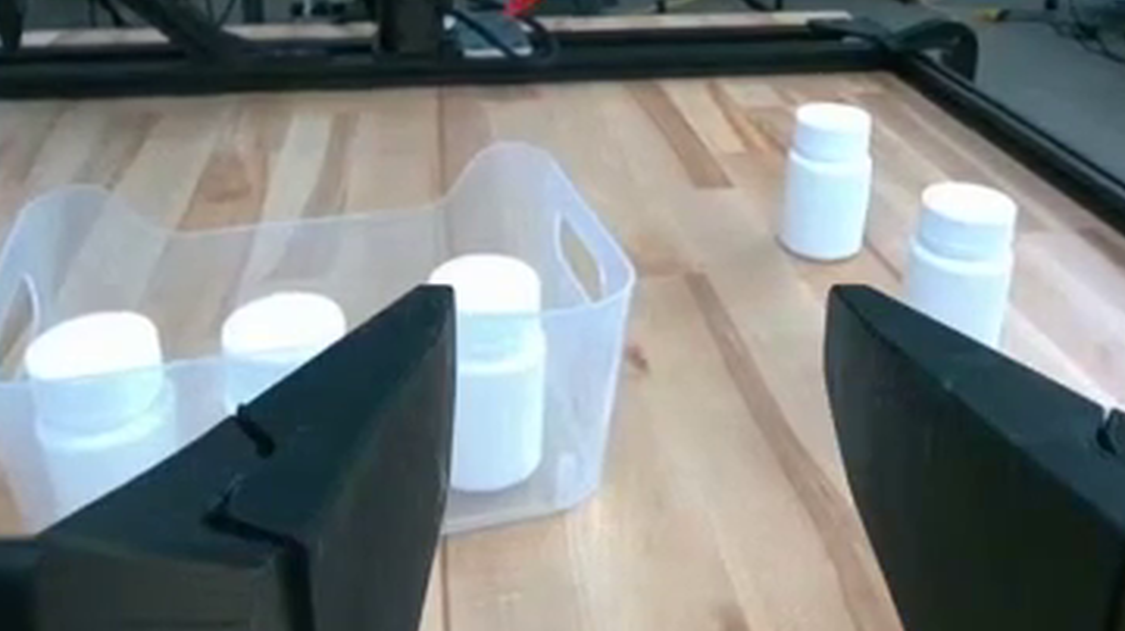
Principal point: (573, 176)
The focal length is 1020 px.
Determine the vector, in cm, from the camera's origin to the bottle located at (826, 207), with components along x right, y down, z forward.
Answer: 12.9, 1.7, 49.9
